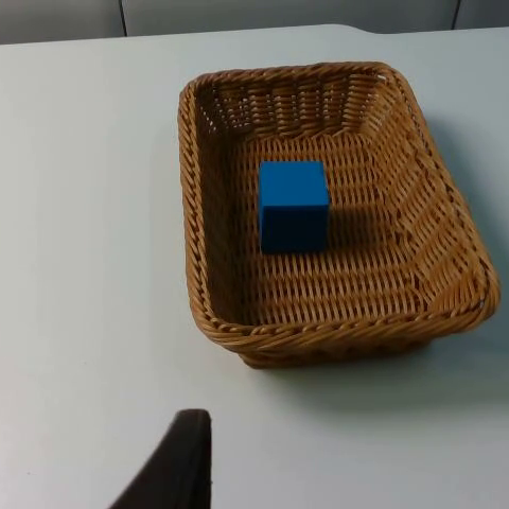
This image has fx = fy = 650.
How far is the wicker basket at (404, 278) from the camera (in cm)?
46.3
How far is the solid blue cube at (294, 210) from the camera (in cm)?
50.6
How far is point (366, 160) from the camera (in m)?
0.590
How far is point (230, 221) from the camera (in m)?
0.542
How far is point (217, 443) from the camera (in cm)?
42.5
